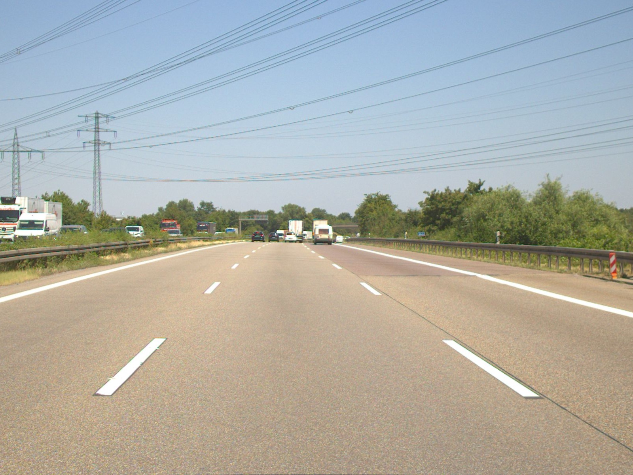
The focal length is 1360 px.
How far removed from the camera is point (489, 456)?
894cm

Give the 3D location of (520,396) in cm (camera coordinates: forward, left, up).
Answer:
(1220, -183, -141)

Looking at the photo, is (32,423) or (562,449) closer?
(562,449)

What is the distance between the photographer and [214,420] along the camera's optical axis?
10.4 metres

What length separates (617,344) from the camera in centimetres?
1739

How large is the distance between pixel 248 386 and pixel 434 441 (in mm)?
3365

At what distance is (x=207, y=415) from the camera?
10.7 m

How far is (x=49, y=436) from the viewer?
31.2ft

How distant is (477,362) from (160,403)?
4740 millimetres

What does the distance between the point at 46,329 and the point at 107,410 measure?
27.9ft

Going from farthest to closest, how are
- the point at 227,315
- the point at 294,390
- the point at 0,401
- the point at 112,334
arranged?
the point at 227,315
the point at 112,334
the point at 294,390
the point at 0,401

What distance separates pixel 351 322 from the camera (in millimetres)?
20928

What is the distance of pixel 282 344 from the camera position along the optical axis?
17.1m

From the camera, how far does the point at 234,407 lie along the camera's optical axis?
11.2 m

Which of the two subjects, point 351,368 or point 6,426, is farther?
point 351,368

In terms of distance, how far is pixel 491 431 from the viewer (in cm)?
1011

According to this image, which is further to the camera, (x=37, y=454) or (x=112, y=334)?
(x=112, y=334)

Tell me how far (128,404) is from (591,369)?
17.9 feet

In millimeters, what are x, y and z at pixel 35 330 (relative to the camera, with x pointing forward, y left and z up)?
(18777, 3909, -1286)

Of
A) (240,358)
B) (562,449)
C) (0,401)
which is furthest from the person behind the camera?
(240,358)

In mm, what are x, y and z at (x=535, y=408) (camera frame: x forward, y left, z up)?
(11379, -1836, -1420)

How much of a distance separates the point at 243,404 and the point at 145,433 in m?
1.69

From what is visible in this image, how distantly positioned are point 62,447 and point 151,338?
8.49m
